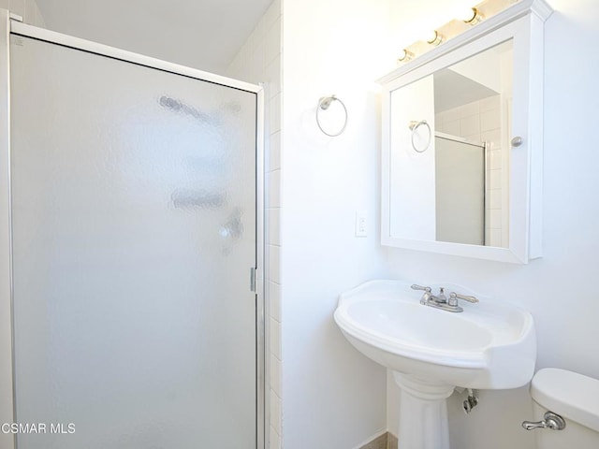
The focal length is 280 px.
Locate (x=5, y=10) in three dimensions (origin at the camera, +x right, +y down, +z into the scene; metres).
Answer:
(-0.87, -0.63, 0.81)

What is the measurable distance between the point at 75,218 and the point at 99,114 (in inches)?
14.3

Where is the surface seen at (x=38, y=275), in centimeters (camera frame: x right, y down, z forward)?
(-83, 16, 88)

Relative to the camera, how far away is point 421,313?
1.20 metres

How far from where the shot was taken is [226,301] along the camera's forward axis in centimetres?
121

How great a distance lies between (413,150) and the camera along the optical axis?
135cm

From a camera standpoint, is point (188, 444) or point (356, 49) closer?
point (188, 444)

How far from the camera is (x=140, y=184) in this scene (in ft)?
3.35

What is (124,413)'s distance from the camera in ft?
3.34

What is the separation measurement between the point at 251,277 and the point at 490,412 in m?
1.12

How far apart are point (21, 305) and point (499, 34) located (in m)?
1.83

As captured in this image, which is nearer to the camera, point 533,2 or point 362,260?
point 533,2

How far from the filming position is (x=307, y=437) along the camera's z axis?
4.08ft

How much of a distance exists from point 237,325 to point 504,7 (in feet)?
5.42

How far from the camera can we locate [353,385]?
1.38 metres

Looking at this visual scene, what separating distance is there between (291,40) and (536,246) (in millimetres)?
1220

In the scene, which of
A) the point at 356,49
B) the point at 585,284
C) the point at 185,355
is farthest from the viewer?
the point at 356,49

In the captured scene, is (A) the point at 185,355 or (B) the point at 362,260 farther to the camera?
(B) the point at 362,260

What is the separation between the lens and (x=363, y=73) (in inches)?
54.9

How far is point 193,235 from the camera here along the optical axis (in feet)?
3.70

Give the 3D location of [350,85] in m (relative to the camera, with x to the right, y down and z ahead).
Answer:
(0.25, -0.68, 1.35)

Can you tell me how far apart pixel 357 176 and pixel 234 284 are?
80 cm

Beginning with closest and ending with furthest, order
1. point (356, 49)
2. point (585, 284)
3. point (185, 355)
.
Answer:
point (585, 284) < point (185, 355) < point (356, 49)
